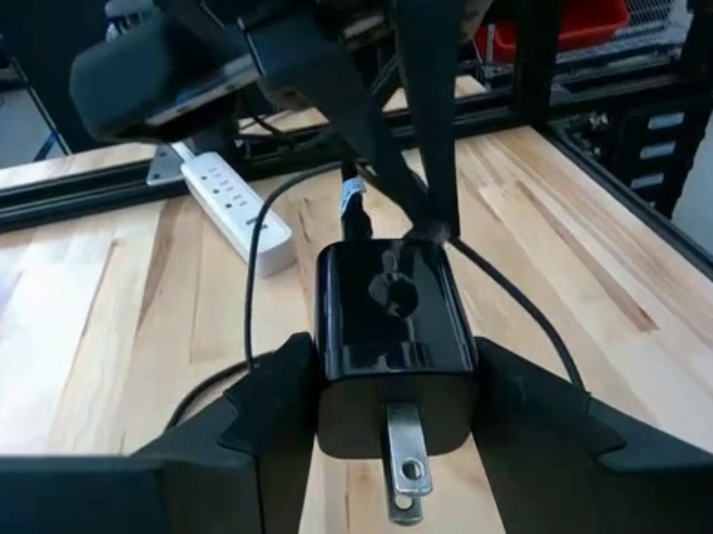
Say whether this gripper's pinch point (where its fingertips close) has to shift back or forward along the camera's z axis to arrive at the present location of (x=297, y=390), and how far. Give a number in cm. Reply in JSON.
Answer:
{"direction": "back", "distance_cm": 3.2}

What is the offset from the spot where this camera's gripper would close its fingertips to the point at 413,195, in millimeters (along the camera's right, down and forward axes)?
(11, -45, 55)

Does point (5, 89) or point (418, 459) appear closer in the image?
point (418, 459)

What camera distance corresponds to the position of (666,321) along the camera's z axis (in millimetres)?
333

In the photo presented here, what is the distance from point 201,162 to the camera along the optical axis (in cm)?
50.4

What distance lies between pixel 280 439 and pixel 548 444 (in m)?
0.04

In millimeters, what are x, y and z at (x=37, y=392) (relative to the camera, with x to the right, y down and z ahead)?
(-235, 92, 346)

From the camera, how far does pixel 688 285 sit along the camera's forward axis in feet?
1.16

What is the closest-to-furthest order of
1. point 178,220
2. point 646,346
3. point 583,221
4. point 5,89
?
1. point 646,346
2. point 583,221
3. point 178,220
4. point 5,89

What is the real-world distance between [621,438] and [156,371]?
0.34 m

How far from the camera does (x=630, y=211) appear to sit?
0.43 metres

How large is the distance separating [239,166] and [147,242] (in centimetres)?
13.3

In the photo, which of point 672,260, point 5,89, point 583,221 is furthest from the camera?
point 5,89

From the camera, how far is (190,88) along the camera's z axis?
164 mm

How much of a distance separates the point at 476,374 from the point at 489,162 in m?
0.47

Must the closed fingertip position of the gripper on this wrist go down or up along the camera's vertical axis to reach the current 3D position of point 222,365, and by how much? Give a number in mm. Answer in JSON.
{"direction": "down", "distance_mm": 52}

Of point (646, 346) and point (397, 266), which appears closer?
point (397, 266)

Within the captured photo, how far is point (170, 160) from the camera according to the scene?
0.56 metres

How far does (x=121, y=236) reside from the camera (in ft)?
1.62

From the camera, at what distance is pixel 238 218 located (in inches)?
16.89

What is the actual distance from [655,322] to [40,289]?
513 mm

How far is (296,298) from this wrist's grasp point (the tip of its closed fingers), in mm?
288

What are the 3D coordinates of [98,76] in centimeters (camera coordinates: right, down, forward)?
(-7.9, -5.9, 14.5)

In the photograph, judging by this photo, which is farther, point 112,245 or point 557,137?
point 557,137

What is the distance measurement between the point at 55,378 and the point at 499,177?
0.44 metres

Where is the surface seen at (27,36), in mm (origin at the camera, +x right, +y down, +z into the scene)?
(-1437, -1009, 2059)

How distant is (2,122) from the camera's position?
135.81 inches
